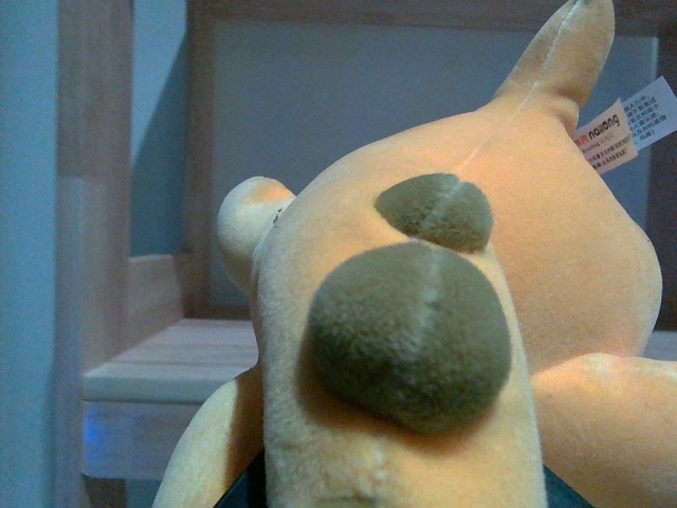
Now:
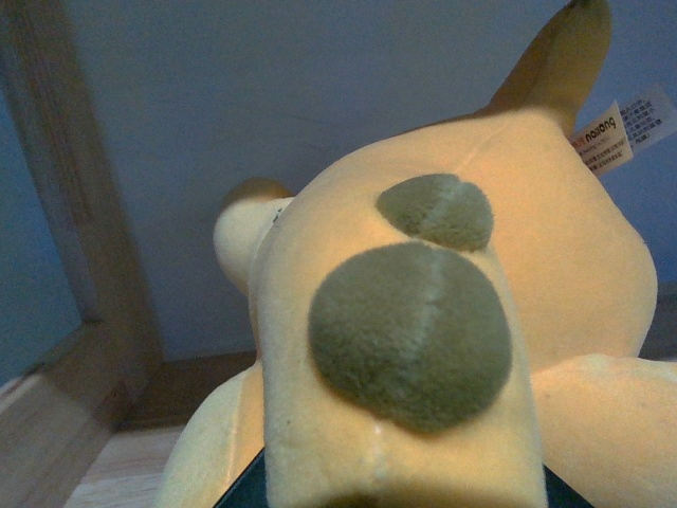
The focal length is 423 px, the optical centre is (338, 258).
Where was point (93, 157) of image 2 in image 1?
[205, 163]
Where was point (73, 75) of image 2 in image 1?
[207, 120]
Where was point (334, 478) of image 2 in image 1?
moved
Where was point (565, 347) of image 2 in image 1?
moved
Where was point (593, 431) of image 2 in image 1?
moved
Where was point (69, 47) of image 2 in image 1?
[209, 106]
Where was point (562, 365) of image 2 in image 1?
moved
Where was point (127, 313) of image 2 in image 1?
[199, 257]
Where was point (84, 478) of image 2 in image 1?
[170, 325]
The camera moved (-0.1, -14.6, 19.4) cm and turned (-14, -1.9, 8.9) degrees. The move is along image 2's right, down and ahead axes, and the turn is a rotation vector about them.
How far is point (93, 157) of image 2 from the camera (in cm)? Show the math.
Same point in image 1: (205, 163)
Lens distortion: small
With the camera's turn undone = (205, 163) rotated by (14, 1.9, -8.9) degrees = (187, 71)
Shift in x = 187 - 93 = 94 px
Pixels from centre = 187 - 338 = -151 px
Depth = (focal length * move right - pixels from centre * move ahead) / shift = (423 * (-0.1) - (-151) * 19.4) / 94 = (-42.3 - (-2929.4)) / 94 = 2887.1 / 94 = 30.7 cm
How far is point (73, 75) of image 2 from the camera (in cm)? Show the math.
Same point in image 1: (207, 120)
Lens distortion: small
With the camera's turn undone = (207, 120) rotated by (14, 1.9, -8.9) degrees = (178, 20)
Shift in x = 178 - 73 = 105 px
Pixels from centre = 178 - 338 = -160 px
Depth = (focal length * move right - pixels from centre * move ahead) / shift = (423 * (-0.1) - (-160) * 19.4) / 105 = (-42.3 - (-3104)) / 105 = 3061.7 / 105 = 29.2 cm
